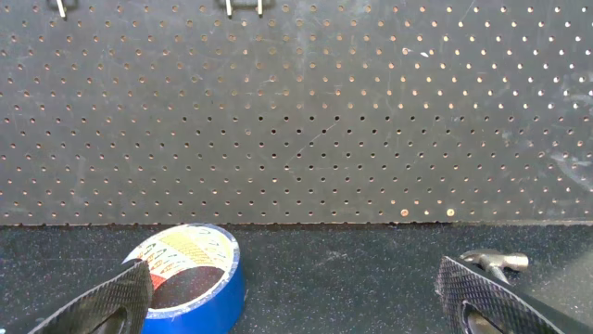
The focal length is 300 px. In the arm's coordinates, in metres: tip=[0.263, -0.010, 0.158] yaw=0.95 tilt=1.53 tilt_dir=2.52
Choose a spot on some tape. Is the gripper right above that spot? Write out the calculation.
Tape: at (185, 273)
Going straight down, the gripper lands: below the picture
Offset right in the picture ≈ -0.100 m
Offset up in the picture ≈ 0.116 m
Picture right, in the arm's axes = (cos(yaw), sin(yaw)) = (cos(0.95), sin(0.95)) = (0.582, 0.813)
Picture up, in the arm's axes = (-sin(yaw), cos(yaw)) = (-0.813, 0.582)
Move = offset right × picture right + offset up × picture up = -0.100 × (0.582, 0.813) + 0.116 × (-0.813, 0.582) = (-0.153, -0.014) m
New position = tip + move = (0.263, -0.010) + (-0.153, -0.014) = (0.110, -0.024) m
Distance to move = √((-0.153)² + (-0.014)²) = 0.154 m
Lined up (within 0.02 m)? 0.154 ≥ 0.02, so no
